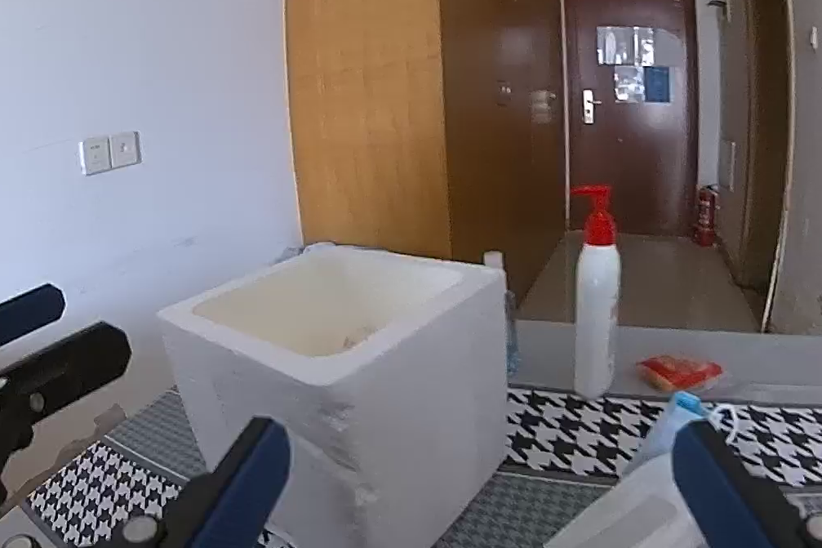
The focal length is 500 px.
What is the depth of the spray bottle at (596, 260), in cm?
46.9
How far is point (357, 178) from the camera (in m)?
1.622
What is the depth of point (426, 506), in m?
0.288
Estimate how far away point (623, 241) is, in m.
3.734
